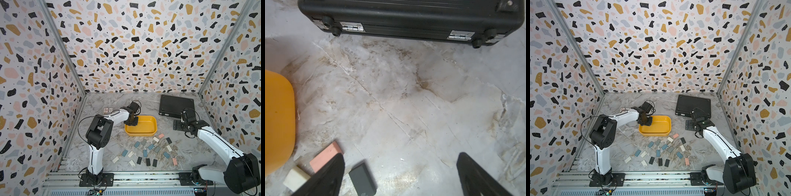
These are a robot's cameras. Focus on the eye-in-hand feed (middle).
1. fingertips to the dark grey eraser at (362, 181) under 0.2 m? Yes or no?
yes
